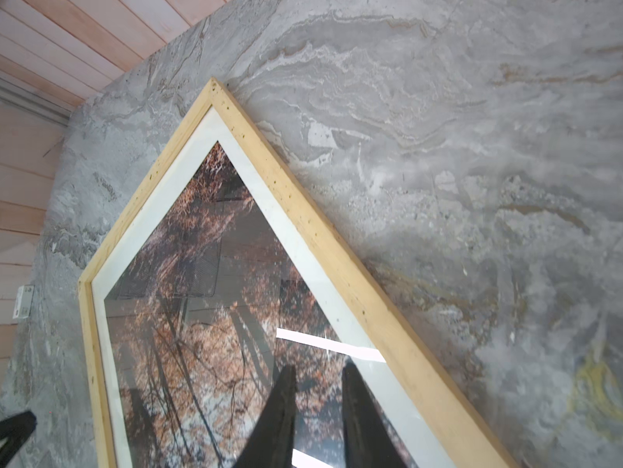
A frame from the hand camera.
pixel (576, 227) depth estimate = 0.131 m
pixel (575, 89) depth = 0.140 m
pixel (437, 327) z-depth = 0.156 m
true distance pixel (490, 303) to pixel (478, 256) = 0.025 m
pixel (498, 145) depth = 0.155 m
